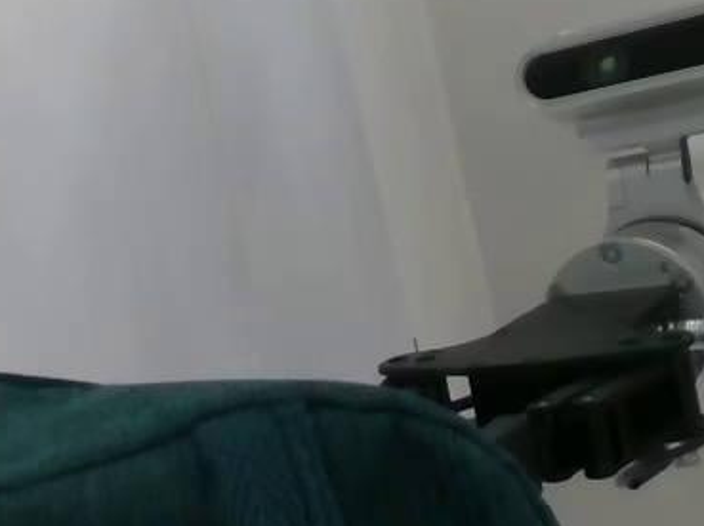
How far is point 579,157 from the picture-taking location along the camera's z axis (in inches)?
63.05

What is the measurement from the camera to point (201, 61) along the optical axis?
39.16 inches

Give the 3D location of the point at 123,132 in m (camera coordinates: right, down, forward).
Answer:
(-0.170, -0.097, 0.859)

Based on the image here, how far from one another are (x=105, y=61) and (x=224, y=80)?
0.182 meters

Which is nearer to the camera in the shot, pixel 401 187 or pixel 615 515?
pixel 401 187

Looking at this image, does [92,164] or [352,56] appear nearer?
[92,164]

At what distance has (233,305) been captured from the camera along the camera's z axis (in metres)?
0.960

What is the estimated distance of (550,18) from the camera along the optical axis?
160.4 cm

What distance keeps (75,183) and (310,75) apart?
46.1 centimetres

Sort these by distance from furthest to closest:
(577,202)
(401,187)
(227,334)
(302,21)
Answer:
1. (577,202)
2. (401,187)
3. (302,21)
4. (227,334)

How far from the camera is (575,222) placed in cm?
160.9

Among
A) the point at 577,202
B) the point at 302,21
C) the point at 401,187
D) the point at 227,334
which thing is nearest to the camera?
the point at 227,334

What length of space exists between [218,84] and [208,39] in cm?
4.1

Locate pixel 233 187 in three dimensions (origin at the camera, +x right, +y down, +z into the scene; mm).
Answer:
(-102, -65, 1001)

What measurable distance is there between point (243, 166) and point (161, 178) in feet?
0.469

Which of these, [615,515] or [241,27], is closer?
[241,27]

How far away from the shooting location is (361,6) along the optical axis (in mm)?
1390

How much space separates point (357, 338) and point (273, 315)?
18.3 cm

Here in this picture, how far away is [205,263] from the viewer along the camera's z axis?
3.054 ft

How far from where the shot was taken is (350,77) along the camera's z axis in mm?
1310

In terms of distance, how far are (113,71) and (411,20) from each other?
0.770 meters

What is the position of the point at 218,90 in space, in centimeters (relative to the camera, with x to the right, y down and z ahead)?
(-11.7, -15.1, 100.9)

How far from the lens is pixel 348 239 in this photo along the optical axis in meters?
1.210
